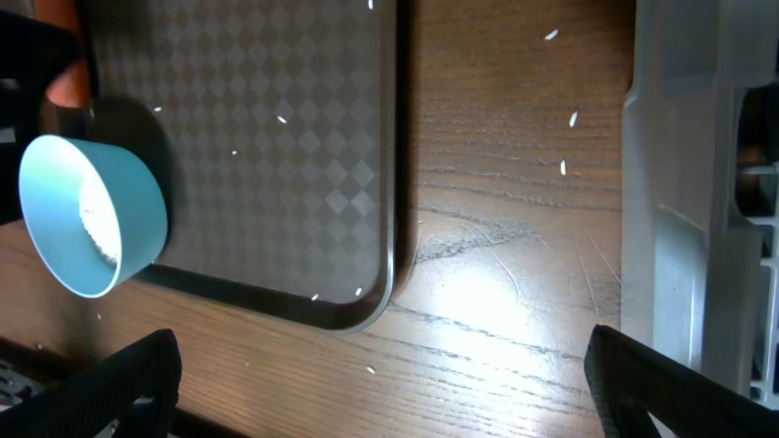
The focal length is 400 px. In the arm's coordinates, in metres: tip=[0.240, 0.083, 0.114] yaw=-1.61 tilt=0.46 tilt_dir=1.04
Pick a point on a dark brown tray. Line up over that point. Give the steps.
Dark brown tray: at (252, 80)
Going straight down, the gripper lands at: (484, 236)
Gap right in the picture ~ -0.147 m
Gap up in the picture ~ 0.084 m
Picture right, in the arm's axes = (cos(yaw), sin(yaw)) = (cos(-1.61), sin(-1.61)) = (-0.039, -0.999)
Picture up, in the arm's axes = (-sin(yaw), cos(yaw)) = (0.999, -0.039)
Move = gap right * picture right + gap up * picture up = -0.147 * (-0.039, -0.999) + 0.084 * (0.999, -0.039) = (0.090, 0.144) m
New position = tip + move = (0.240, 0.083) + (0.090, 0.144) = (0.330, 0.227) m
Distance to move = sqrt(0.090**2 + 0.144**2) = 0.170 m
Already lined up (within 0.02 m)? 0.170 >= 0.02, so no
